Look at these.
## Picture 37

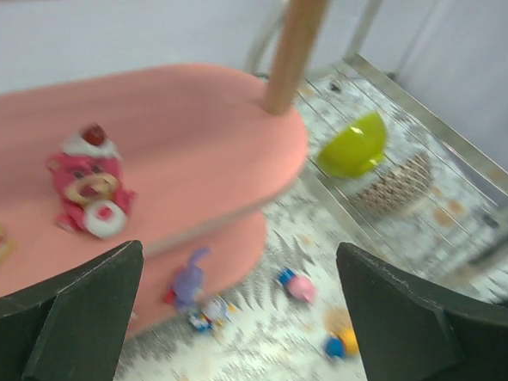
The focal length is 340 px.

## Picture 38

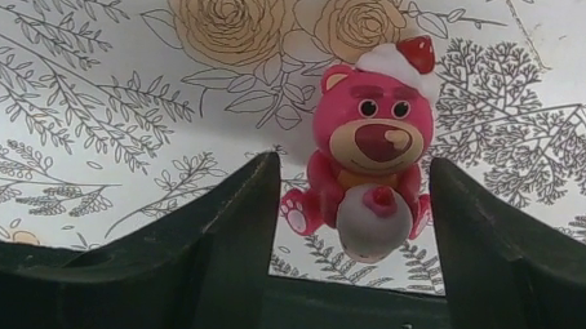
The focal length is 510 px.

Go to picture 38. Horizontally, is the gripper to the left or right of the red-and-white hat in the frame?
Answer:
left
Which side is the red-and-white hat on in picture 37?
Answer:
left
